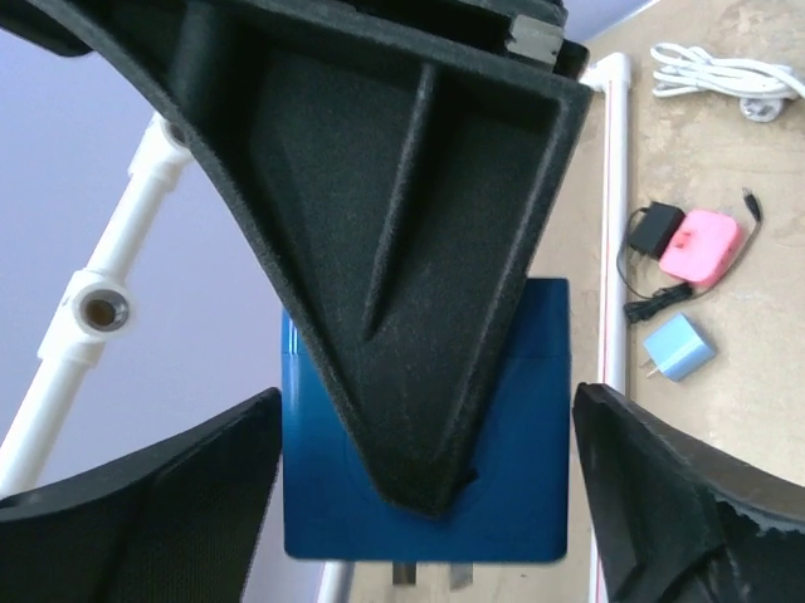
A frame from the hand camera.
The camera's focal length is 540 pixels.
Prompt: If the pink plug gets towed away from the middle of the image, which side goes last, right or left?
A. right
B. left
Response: B. left

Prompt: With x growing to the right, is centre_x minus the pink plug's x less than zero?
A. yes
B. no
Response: A. yes

